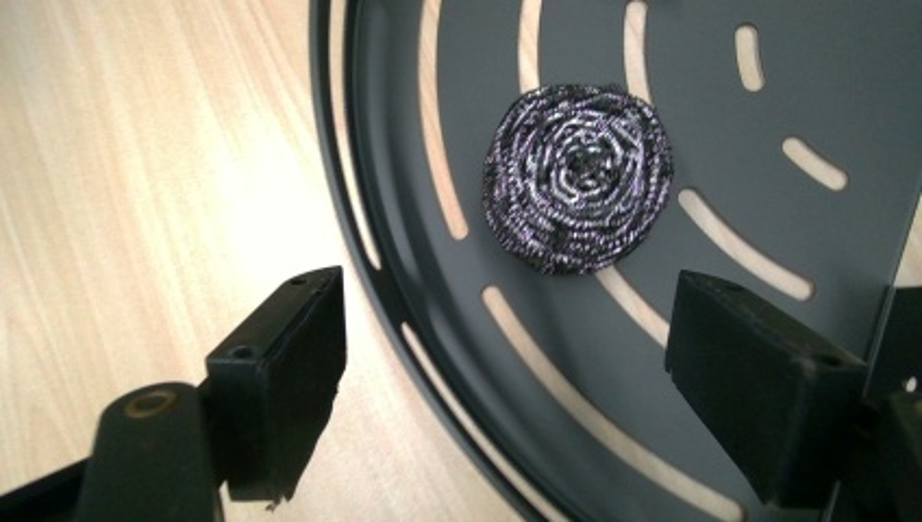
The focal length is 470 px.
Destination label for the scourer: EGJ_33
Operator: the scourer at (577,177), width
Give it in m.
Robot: I'd say 0.056 m.
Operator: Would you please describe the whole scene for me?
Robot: A dark, slotted tray with a curved rim rests on a pale wood-grain surface, and a round, textured scourer with a purplish sheen sits on it. Two black gripper jaws reach in from the lower left and lower right. Light reflects off the wooden surface on the left.
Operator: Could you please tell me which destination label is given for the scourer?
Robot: The destination label given for the scourer is EGJ_33.
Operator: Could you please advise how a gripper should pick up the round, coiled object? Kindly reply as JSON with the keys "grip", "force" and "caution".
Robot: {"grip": "close the jaws on opposite sides of the object", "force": "gentle to moderate, as it looks soft enough to squash", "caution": "avoid catching the jaws on the coiled strands or the slotted surface beneath"}
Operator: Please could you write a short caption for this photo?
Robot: A gripper hovers over a shiny, dark scourer on a slotted tray.
